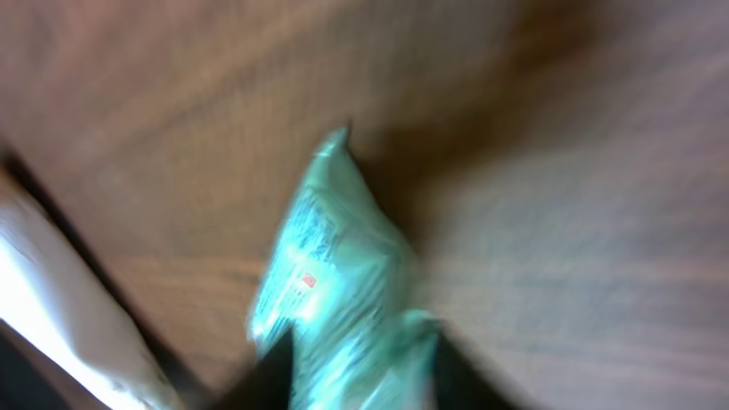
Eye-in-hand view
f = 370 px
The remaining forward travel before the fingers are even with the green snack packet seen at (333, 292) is 1.1 cm.
